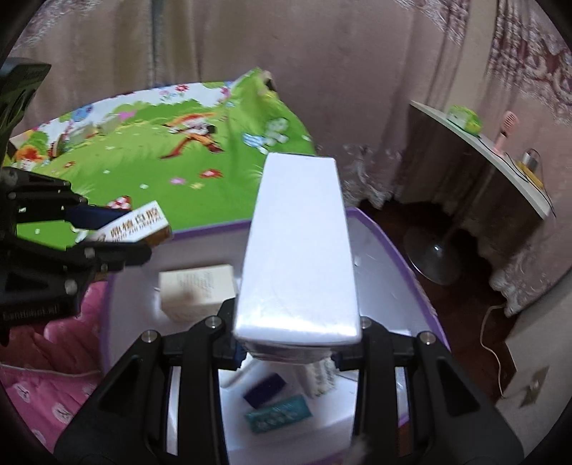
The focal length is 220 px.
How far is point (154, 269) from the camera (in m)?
0.236
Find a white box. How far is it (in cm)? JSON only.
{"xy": [296, 309], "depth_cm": 6.2}
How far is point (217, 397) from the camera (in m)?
0.046
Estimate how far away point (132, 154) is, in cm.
33.5
